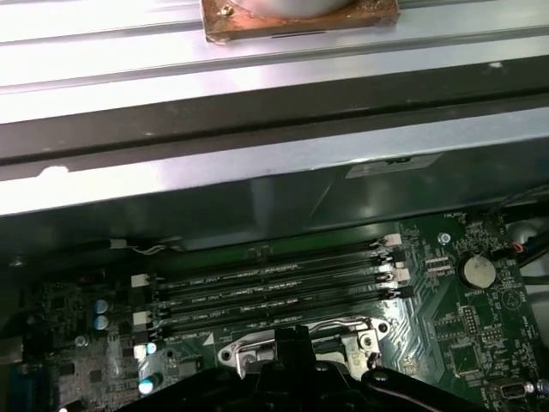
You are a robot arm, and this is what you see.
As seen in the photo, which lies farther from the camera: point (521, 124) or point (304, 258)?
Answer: point (304, 258)
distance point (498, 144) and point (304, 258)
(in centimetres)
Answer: approx. 15 centimetres
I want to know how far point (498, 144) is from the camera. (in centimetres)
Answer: approx. 7 centimetres
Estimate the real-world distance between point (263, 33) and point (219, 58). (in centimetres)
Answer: approx. 4 centimetres
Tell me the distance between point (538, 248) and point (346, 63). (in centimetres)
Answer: approx. 19 centimetres
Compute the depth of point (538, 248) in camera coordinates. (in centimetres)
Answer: approx. 23 centimetres
